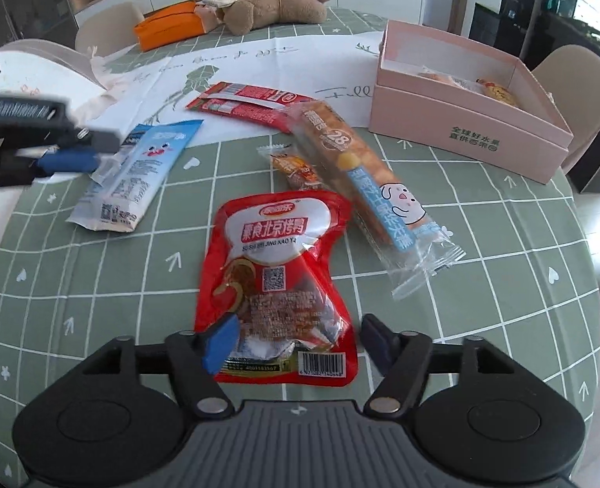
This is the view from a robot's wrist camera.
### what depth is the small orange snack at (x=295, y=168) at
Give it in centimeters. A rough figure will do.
21cm

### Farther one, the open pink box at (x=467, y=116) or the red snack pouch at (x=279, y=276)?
The open pink box

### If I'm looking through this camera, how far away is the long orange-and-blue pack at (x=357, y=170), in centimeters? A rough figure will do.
18cm

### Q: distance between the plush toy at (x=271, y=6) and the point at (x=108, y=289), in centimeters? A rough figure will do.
52cm

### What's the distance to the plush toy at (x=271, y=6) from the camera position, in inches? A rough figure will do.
16in

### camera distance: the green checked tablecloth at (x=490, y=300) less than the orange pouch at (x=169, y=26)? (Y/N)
Y

